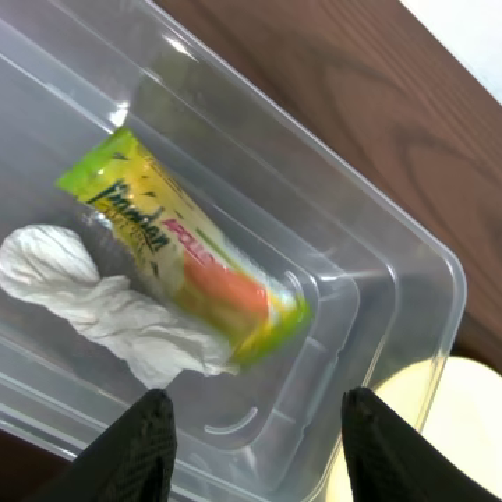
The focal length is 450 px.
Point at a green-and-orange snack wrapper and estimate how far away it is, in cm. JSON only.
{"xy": [197, 271], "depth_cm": 22.3}
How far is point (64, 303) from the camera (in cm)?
20.0
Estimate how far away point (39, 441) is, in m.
0.210
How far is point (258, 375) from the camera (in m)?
0.256
